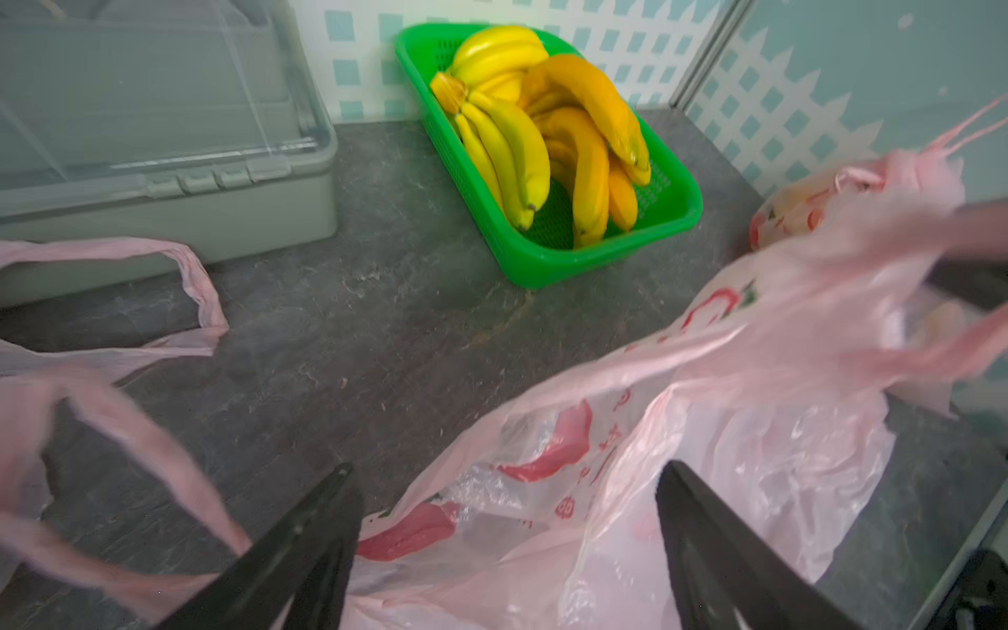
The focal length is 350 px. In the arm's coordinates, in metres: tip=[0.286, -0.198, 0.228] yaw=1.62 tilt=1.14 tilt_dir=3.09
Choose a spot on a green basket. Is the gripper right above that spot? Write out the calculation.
Green basket: at (537, 259)
Going straight down, the gripper lands at: (450, 561)
Error right in the image ≈ 0.047 m
Error up in the image ≈ 0.194 m
Image right, in the arm's axes = (cos(yaw), sin(yaw)) = (cos(1.62), sin(1.62)) = (-0.049, 0.999)
Image up, in the arm's axes = (-sin(yaw), cos(yaw)) = (-0.999, -0.049)
Move = error right × image right + error up × image up = 0.047 × (-0.049, 0.999) + 0.194 × (-0.999, -0.049) = (-0.196, 0.037) m
New position = tip + move = (0.286, -0.198) + (-0.196, 0.037) = (0.090, -0.161) m
Length of the move = √((-0.196)² + 0.037²) = 0.199 m
Lined up (within 0.02 m)? 0.199 ≥ 0.02, so no
